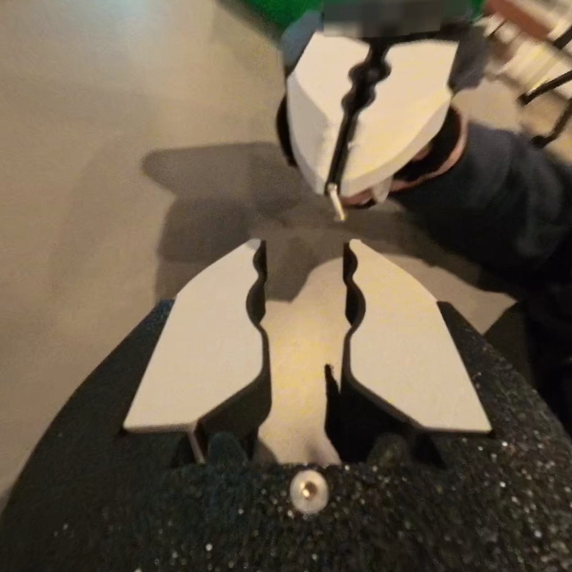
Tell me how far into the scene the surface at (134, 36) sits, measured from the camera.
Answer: 27.6 centimetres.
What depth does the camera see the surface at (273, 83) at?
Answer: 31.2 centimetres.
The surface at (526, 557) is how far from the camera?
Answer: 4.4 centimetres.
